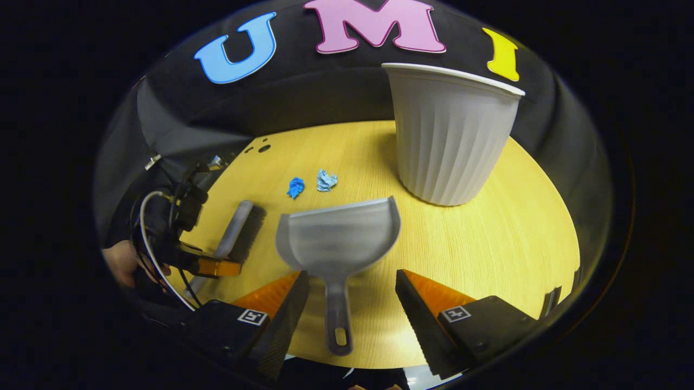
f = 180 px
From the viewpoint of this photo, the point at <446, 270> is 19.3 centimeters away.
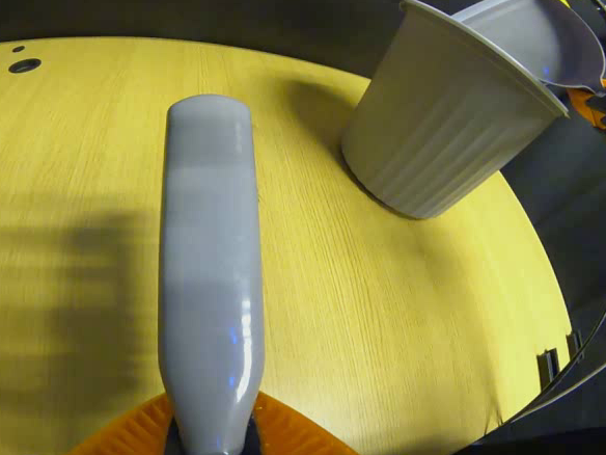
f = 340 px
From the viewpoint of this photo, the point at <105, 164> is 26.5 centimeters away.
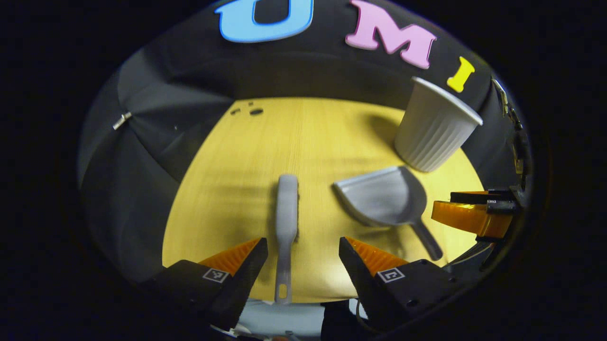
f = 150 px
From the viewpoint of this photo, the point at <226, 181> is 33.2 centimeters away.
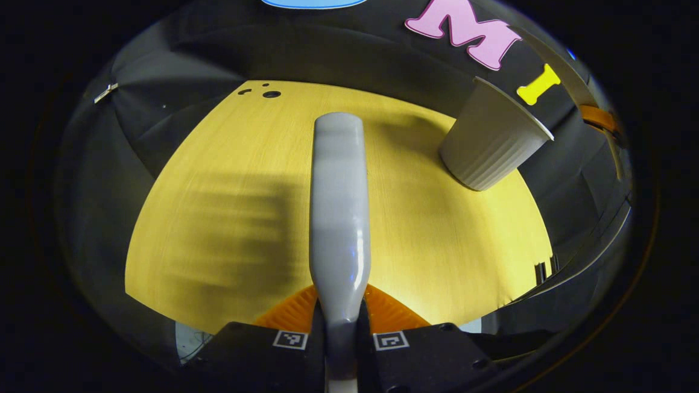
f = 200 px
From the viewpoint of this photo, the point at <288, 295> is 19.4 centimeters away.
